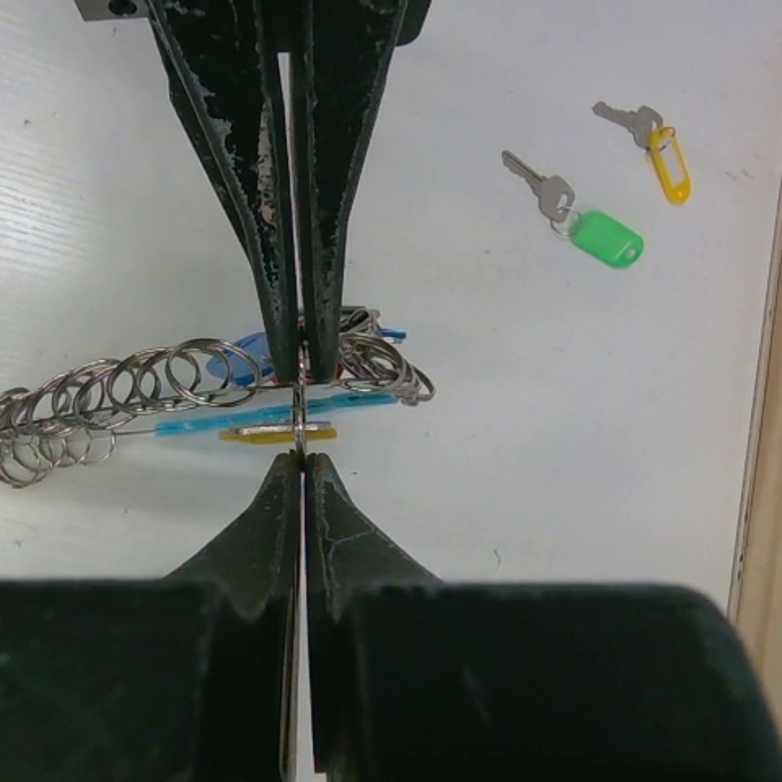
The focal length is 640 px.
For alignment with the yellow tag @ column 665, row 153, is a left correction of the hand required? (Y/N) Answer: N
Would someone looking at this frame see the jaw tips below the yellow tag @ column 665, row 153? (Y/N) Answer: Y.
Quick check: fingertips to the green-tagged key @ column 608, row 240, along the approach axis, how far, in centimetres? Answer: About 21.4 centimetres, forward only.
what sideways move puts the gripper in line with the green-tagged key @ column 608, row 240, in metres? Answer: 0.172 metres right.
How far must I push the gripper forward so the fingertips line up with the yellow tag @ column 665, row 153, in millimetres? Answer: The yellow tag @ column 665, row 153 is 278 millimetres ahead.
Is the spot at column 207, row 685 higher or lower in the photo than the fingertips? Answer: In the photo, the spot at column 207, row 685 appears lower than the fingertips.
